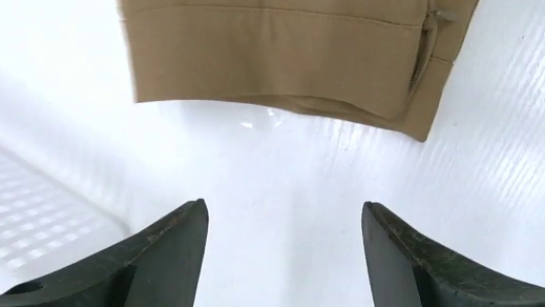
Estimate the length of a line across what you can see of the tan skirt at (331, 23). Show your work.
True size ≈ 19.0 cm
Opposite edges: (123, 23), (468, 23)
Size in pixels = 468 - 123 = 345 px
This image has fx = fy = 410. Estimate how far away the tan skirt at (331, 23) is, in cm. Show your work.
Distance from the camera = focal length × true size / size in pixels = 410 × 19.0 / 345 = 22.6 cm
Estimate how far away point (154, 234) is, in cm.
10.7
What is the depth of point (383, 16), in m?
0.202
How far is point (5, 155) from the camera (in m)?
0.315
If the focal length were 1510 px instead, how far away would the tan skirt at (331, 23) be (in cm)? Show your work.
Distance from the camera = focal length × true size / size in pixels = 1510 × 19.0 / 345 = 83.2 cm
